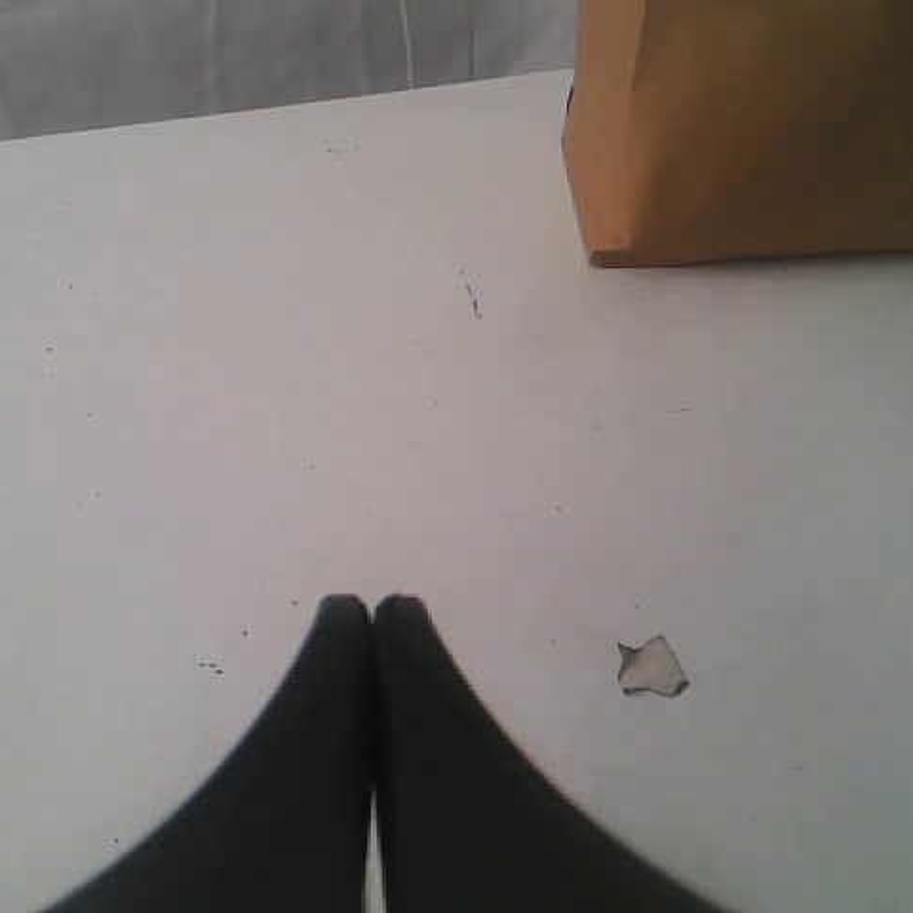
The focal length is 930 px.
Operator: Test: the small torn scrap width greater than 40 mm?
a: No b: Yes
Robot: a: No
